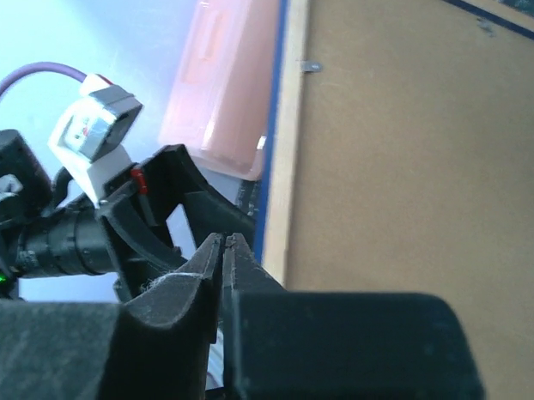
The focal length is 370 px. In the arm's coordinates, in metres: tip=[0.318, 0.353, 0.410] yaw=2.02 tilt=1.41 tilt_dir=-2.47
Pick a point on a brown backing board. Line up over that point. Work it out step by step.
Brown backing board: at (424, 197)
Going straight down, the gripper lands at: (511, 300)
Offset right in the picture ≈ -0.011 m
Offset up in the picture ≈ 0.076 m
Picture right, in the arm's axes = (cos(yaw), sin(yaw)) = (cos(2.02), sin(2.02)) = (-0.434, 0.901)
Picture up, in the arm's axes = (-sin(yaw), cos(yaw)) = (-0.901, -0.434)
Move = offset right × picture right + offset up × picture up = -0.011 × (-0.434, 0.901) + 0.076 × (-0.901, -0.434) = (-0.064, -0.043) m
Goal = tip + move = (0.318, 0.353) + (-0.064, -0.043) = (0.254, 0.310) m
Length of the move = √((-0.064)² + (-0.043)²) = 0.077 m
Lined up before moving (within 0.02 m)? 0.077 ≥ 0.02, so no
